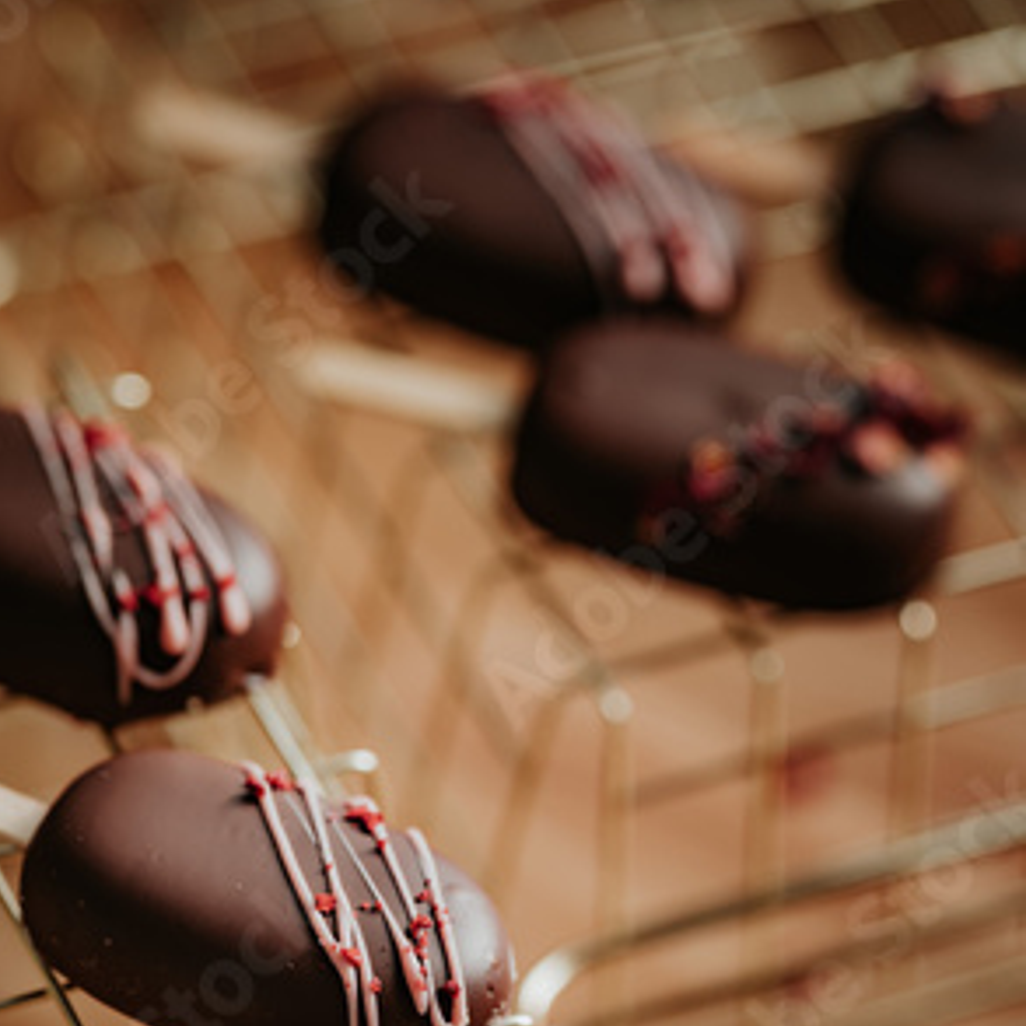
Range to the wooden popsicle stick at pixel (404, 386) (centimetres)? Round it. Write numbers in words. seventy-five centimetres
